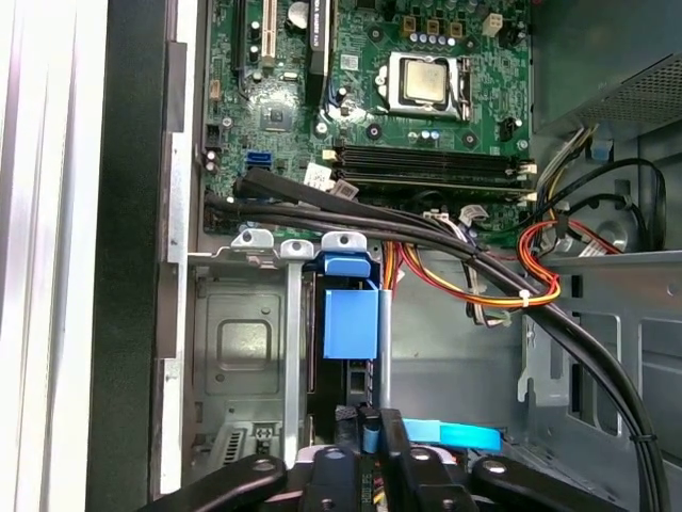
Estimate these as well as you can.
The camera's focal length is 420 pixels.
camera range to the surface at (606, 86) (centimeters): 26.3
distance the surface at (372, 308) to the surface at (475, 56) (centimeters): 25.8
the surface at (637, 415) camera depth (centimeters): 20.3
